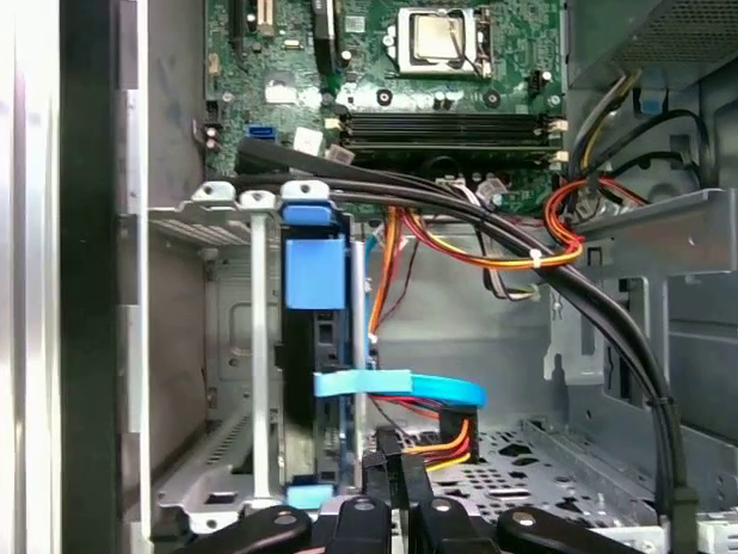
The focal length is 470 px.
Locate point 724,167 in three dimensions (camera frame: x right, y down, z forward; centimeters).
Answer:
(24.3, -7.5, 32.3)

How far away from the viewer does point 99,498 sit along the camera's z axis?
15.4cm

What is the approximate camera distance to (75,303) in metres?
0.155

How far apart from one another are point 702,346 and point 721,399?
0.023 meters

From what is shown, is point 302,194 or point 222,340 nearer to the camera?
point 302,194

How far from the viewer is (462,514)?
0.352 ft

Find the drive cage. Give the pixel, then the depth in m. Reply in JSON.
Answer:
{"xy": [259, 351], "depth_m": 0.177}

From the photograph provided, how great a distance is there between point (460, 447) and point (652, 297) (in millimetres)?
131

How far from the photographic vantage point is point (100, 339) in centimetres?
15.6

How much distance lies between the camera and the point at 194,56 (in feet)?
0.966

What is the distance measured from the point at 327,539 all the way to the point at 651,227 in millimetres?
218

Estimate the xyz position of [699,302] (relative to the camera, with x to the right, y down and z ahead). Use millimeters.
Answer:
(145, 11, 206)

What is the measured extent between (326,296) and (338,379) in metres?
0.031

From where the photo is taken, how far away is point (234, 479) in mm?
198

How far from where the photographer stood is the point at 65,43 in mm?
158

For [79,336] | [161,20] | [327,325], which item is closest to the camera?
[79,336]

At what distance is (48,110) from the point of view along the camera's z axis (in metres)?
0.328

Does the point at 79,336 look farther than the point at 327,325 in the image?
No

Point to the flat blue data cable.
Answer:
(403, 386)
